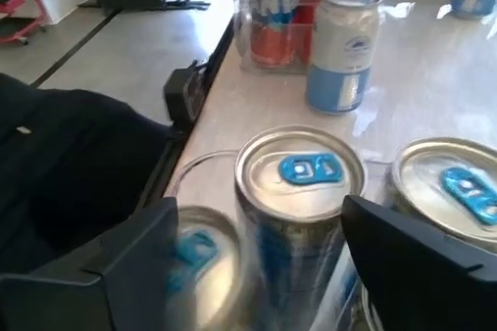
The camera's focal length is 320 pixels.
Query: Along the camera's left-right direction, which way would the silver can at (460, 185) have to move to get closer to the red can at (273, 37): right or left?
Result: left
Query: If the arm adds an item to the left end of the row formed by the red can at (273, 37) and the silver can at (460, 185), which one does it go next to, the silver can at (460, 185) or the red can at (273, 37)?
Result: the red can
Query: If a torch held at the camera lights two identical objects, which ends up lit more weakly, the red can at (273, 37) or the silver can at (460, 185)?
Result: the red can
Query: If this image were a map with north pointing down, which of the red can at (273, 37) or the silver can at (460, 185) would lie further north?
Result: the silver can
